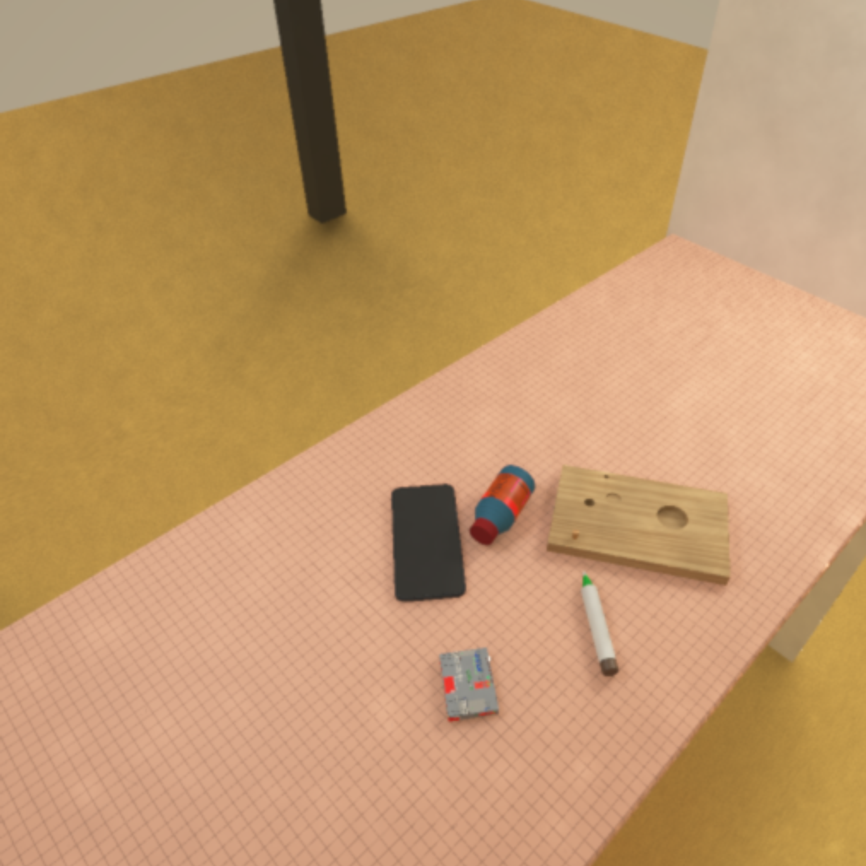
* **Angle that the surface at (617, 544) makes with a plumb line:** 90 degrees
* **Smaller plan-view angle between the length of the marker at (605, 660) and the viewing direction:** 3 degrees
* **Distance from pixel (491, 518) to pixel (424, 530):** 8 centimetres
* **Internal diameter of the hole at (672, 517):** 4 centimetres
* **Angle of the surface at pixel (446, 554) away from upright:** 90 degrees
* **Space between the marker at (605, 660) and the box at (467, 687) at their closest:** 11 centimetres
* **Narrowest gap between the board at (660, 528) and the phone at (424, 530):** 9 centimetres
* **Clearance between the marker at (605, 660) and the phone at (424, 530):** 12 centimetres
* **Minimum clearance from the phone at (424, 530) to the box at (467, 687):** 7 centimetres
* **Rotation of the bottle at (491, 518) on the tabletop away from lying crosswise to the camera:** 60 degrees
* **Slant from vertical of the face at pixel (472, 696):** 90 degrees
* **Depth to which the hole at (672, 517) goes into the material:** 1 centimetre
